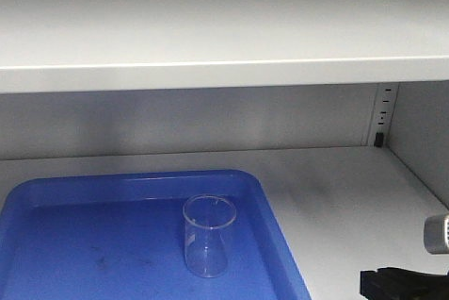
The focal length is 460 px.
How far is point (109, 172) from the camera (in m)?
0.710
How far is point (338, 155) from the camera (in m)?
0.759
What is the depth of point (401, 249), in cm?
56.0
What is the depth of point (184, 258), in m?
0.541
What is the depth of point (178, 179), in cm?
63.9
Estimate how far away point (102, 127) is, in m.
0.743
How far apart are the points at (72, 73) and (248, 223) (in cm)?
35.8
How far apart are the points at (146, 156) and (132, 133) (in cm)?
4.3
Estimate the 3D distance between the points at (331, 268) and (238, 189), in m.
0.163
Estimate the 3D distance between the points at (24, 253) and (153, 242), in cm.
15.4
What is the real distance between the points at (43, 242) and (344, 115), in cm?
51.2
